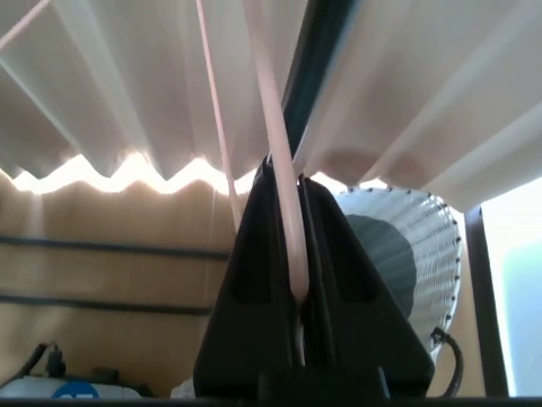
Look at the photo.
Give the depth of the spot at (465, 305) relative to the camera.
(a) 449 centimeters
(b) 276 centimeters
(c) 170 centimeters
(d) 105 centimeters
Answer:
d
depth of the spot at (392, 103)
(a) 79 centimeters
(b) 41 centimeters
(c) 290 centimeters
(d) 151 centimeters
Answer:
a
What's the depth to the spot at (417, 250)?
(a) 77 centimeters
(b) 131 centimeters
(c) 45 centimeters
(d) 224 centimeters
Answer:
a
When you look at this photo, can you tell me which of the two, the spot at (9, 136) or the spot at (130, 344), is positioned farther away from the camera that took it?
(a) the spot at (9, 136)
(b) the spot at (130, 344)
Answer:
b
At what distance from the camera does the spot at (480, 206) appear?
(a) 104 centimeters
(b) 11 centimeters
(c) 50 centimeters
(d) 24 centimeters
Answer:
a
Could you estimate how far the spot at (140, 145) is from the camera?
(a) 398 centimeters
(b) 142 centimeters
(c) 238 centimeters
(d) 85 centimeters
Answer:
d
